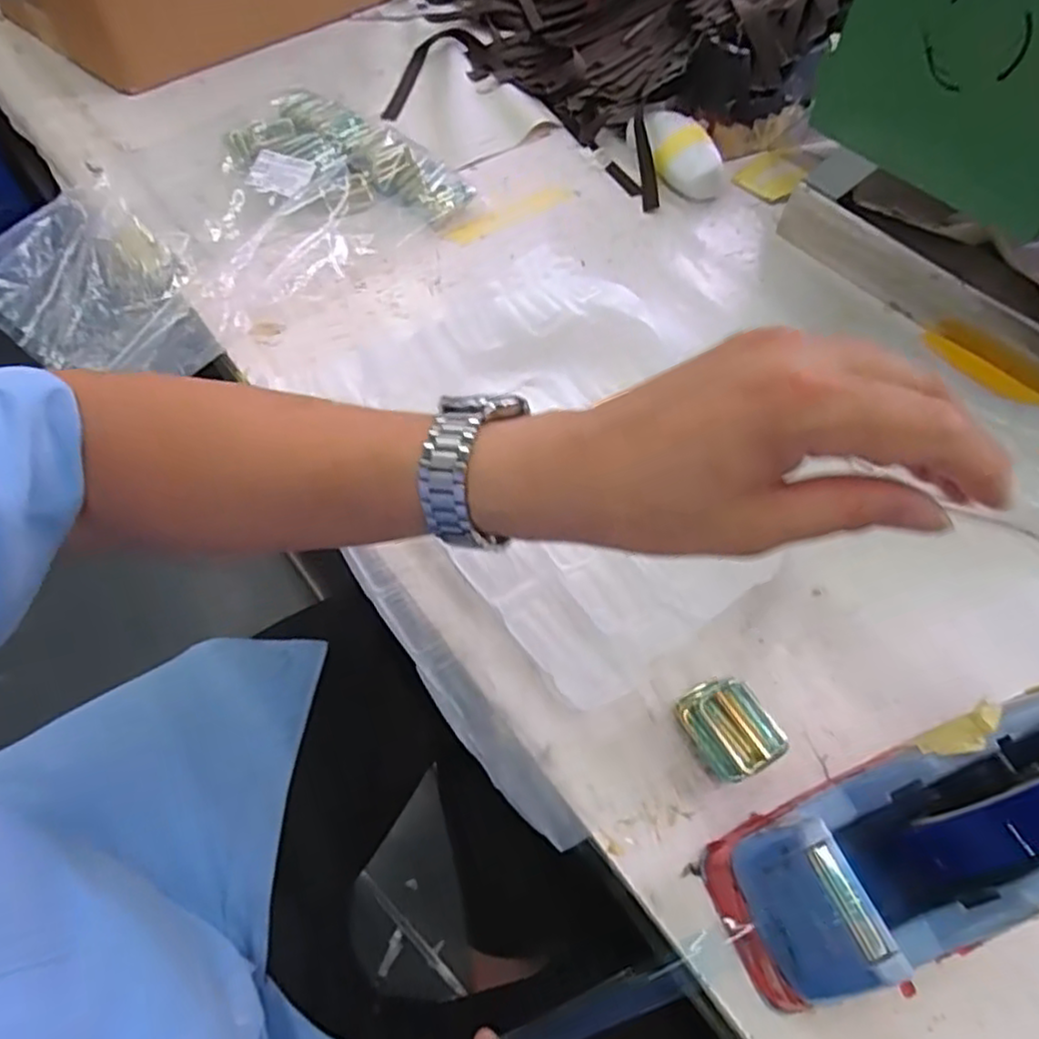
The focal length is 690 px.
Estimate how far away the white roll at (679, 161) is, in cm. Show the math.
Opposite edges: (685, 116), (685, 198)
True size ≈ 8.1 cm
Size in pixels = 198 - 116 = 82 px
Depth = focal length * true size / size in pixels = 690 * 8.1 / 82 = 68.2 cm
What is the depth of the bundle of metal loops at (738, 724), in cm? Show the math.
Opposite edges: (698, 685), (759, 772)
True size ≈ 5.6 cm
Size in pixels = sqrt((759 - 698)^2 + (772 - 685)^2) = 106 px
Depth = focal length * true size / size in pixels = 690 * 5.6 / 106 = 36.5 cm
